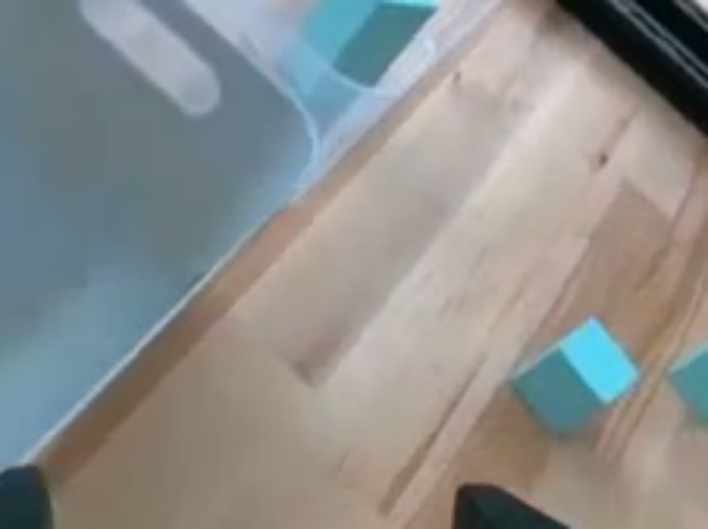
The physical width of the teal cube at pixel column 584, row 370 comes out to 30 mm.
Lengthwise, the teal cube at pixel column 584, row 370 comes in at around 42 mm.
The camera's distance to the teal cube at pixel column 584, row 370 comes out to 387 mm.
